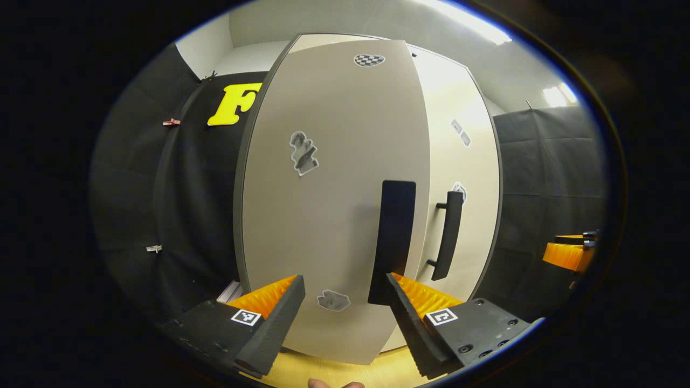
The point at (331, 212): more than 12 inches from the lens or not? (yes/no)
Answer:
No
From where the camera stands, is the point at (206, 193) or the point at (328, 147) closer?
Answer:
The point at (328, 147)
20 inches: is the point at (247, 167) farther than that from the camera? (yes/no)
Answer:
No
